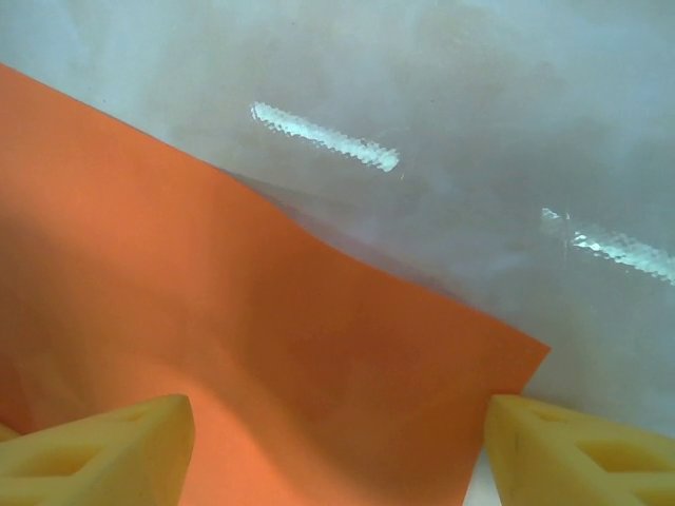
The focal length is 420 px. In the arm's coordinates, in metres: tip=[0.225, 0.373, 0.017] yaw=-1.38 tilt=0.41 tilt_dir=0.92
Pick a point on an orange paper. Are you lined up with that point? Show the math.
Orange paper: at (341, 382)
Going straight down, the gripper lands at: (350, 396)
Error right in the image: about -0.003 m
Error up in the image: about 0.003 m
Image right, in the arm's axes = (cos(yaw), sin(yaw)) = (cos(-1.38), sin(-1.38)) = (0.190, -0.982)
Image up, in the arm's axes = (-sin(yaw), cos(yaw)) = (0.982, 0.190)
Move = error right * image right + error up * image up = -0.003 * (0.190, -0.982) + 0.003 * (0.982, 0.190) = (0.002, 0.004) m
New position = tip + move = (0.225, 0.373) + (0.002, 0.004) = (0.227, 0.377) m
Length of the move = sqrt(0.002^2 + 0.004^2) = 0.004 m
Lined up (within 0.02 m)? 0.004 < 0.02, so yes
